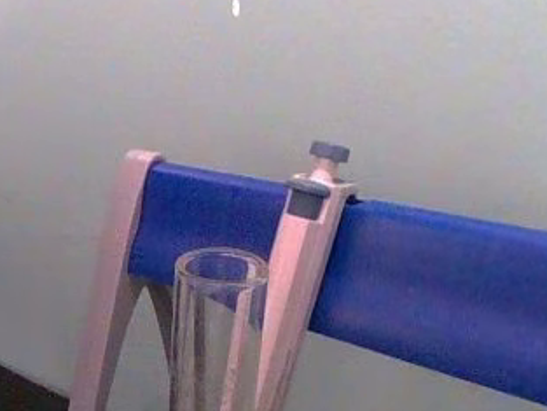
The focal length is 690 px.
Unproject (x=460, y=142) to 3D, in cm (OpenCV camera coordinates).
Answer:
(10.5, -3.5, 41.9)

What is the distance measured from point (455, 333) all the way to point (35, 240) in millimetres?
441

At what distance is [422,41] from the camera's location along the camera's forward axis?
1.382ft

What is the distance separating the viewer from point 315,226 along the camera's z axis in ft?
1.04

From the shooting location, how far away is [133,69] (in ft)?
1.75

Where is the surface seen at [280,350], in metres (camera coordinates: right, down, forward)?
(0.003, 0.067, 0.319)

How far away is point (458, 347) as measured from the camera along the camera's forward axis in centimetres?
30.6

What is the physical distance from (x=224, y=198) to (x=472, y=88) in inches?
6.07

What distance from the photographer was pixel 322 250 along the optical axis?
0.32 m

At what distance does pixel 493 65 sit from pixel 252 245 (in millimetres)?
167

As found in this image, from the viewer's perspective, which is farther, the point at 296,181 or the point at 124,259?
the point at 124,259

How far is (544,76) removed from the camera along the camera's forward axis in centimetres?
39.3

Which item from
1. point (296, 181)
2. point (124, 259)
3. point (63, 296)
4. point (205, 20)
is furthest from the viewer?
point (63, 296)

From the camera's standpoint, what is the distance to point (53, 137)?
0.59 meters

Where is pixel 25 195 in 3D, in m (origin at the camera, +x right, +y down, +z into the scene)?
(-0.233, -0.011, 0.625)

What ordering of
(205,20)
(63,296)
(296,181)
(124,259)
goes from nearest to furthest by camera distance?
(296,181) → (124,259) → (205,20) → (63,296)

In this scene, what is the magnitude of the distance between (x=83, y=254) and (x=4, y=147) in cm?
13.4

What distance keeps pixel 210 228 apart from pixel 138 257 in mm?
52

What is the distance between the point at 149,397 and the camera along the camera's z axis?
582mm

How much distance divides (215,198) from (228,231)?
0.02 m

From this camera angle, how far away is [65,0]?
55.8cm

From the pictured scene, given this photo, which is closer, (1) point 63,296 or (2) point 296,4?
(2) point 296,4

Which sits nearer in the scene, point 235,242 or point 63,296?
point 235,242
